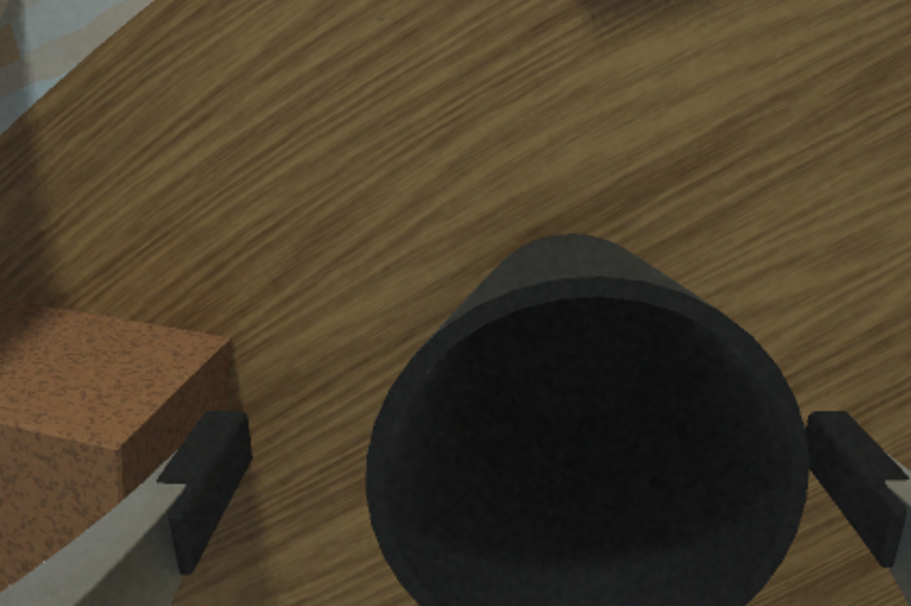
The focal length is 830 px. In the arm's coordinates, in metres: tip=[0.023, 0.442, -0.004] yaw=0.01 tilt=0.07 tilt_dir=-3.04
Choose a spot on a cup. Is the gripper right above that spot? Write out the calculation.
Cup: pixel (586, 463)
Spot straight below the gripper: (535, 324)
Offset right in the image ≈ 0.013 m
Offset up in the image ≈ -0.028 m
Image right, in the arm's axes = (cos(yaw), sin(yaw)) = (cos(0.01), sin(0.01)) = (1.000, 0.010)
Image up, in the arm's axes = (-sin(yaw), cos(yaw)) = (-0.010, 1.000)
Move = offset right × image right + offset up × image up = 0.013 × (1.000, 0.010) + (-0.028) × (-0.010, 1.000) = (0.013, -0.028) m
Target = tip + move = (0.023, 0.442) + (0.013, -0.028) = (0.036, 0.414) m
Distance to move = √(0.013² + (-0.028)²) = 0.031 m
Lined up (within 0.02 m)? 0.031 ≥ 0.02, so no
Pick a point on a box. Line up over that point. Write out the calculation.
Box: pixel (9, 433)
Spot straight below the gripper: (535, 324)
Offset right in the image ≈ -0.107 m
Offset up in the image ≈ -0.005 m
Image right, in the arm's axes = (cos(yaw), sin(yaw)) = (cos(0.01), sin(0.01)) = (1.000, 0.010)
Image up, in the arm's axes = (-sin(yaw), cos(yaw)) = (-0.010, 1.000)
Move = offset right × image right + offset up × image up = -0.107 × (1.000, 0.010) + (-0.005) × (-0.010, 1.000) = (-0.107, -0.006) m
Target = tip + move = (0.023, 0.442) + (-0.107, -0.006) = (-0.084, 0.436) m
Distance to move = √((-0.107)² + (-0.006)²) = 0.107 m
Lined up before moving (within 0.02 m)? 0.107 ≥ 0.02, so no
